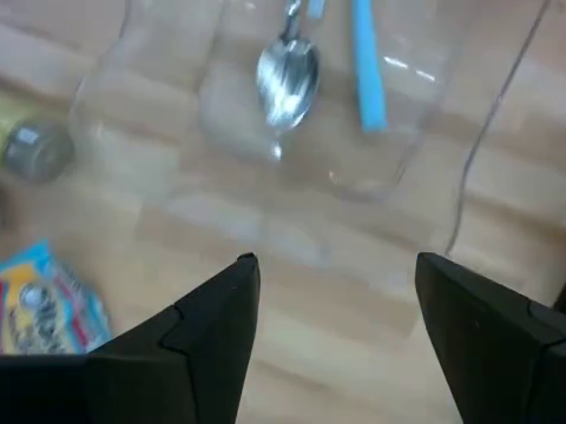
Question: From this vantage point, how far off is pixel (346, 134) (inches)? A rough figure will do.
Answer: Approx. 10 in.

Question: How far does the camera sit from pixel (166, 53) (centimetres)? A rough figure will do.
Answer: Approx. 26 cm.

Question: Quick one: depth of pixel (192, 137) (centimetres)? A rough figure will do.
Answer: Approx. 27 cm.

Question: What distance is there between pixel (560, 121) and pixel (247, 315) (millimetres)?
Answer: Approx. 239 mm.

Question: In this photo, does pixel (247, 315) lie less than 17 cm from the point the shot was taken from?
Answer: Yes.

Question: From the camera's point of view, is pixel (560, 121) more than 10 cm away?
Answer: Yes.

